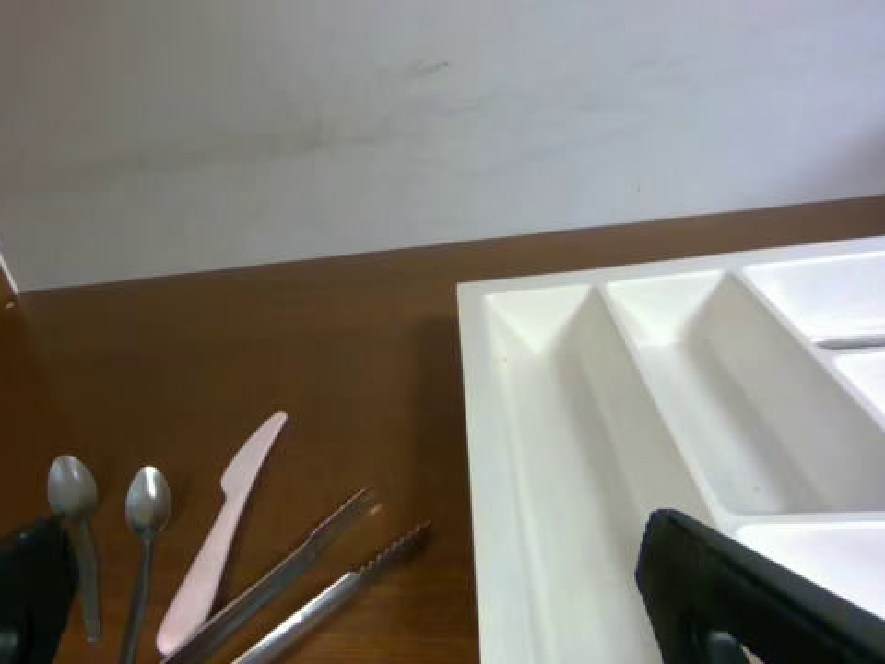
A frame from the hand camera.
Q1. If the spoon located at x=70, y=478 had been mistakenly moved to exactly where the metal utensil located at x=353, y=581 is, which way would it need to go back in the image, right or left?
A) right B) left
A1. B)

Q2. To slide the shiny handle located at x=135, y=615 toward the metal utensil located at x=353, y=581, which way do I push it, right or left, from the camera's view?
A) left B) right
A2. B)

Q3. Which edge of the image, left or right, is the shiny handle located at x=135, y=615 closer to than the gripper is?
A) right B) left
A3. B)

